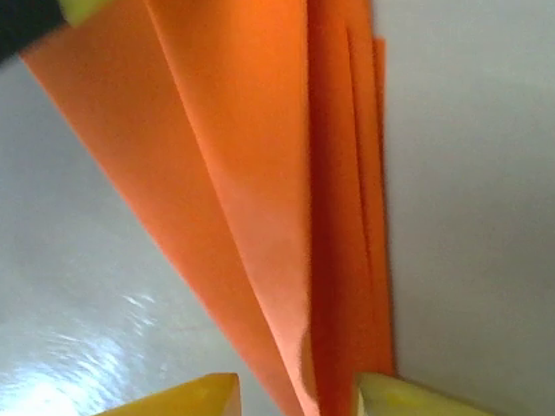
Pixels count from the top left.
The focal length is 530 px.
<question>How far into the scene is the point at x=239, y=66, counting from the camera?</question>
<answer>3.5 inches.</answer>
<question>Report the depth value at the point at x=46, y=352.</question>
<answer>6.6 inches.</answer>
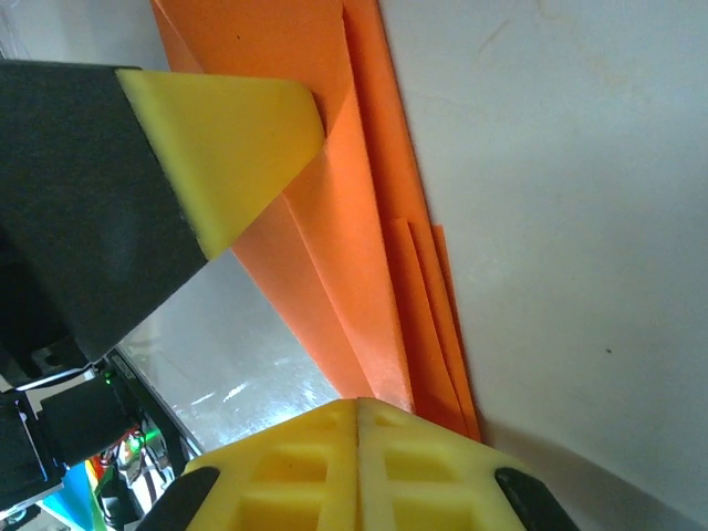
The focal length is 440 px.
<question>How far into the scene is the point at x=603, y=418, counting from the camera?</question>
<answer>2.9 inches.</answer>
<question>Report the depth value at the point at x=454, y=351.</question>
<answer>3.6 inches.</answer>
